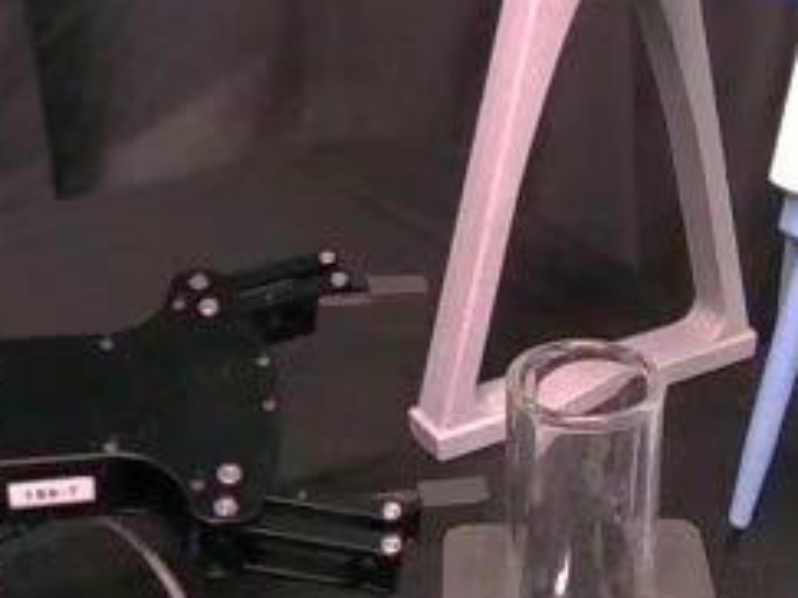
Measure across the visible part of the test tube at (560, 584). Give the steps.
True size ≈ 1.5 cm
Edge pixels: (510, 585), (651, 584)
Apparent size = √((651 - 510)² + (585 - 584)²) = 141 px
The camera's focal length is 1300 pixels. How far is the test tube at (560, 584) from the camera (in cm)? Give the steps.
Distance = focal length · true size / apparent size = 1300 · 1.5 / 141 = 13.8 cm
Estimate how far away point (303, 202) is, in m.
0.742
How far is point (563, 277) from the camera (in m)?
0.666
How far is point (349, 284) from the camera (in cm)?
39.1
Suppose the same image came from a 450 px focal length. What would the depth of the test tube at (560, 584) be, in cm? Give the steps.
Distance = focal length · true size / apparent size = 450 · 1.5 / 141 = 4.8 cm
